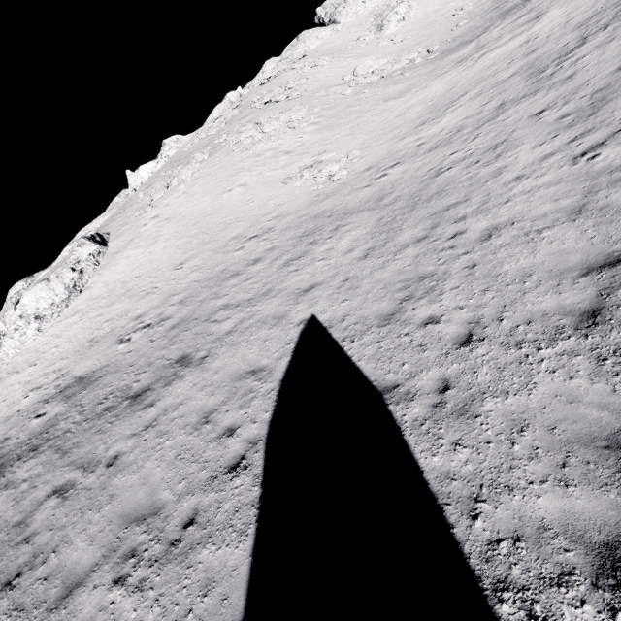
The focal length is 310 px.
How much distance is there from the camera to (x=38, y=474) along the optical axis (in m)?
10.2

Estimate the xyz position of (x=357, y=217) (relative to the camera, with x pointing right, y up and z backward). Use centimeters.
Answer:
(224, 440, -1475)

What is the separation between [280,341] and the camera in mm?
10117

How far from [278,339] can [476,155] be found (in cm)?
1173

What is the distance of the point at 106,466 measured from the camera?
8.95 meters

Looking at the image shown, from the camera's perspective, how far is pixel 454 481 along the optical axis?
4.89m

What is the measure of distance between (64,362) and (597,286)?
894 inches

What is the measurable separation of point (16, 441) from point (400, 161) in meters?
22.4

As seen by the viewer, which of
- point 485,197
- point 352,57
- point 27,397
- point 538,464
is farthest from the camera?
point 352,57

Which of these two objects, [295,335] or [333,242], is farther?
[333,242]

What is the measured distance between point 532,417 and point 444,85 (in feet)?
85.8

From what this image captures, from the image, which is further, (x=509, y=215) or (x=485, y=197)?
(x=485, y=197)

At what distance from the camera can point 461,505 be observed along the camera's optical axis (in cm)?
461

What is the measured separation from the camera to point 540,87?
15008mm

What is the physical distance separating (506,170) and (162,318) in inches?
643

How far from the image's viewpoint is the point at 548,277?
7137 mm

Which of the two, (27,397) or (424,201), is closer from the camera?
(424,201)

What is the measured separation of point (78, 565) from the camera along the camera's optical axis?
21.9 ft

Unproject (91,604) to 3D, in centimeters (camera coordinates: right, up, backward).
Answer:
(-413, -555, -587)

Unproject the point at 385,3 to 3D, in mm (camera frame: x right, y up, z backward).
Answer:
(12685, 51802, -52375)

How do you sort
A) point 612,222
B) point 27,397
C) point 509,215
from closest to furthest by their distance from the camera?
point 612,222
point 509,215
point 27,397

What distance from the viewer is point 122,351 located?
14961 millimetres

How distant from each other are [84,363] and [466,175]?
2002 centimetres
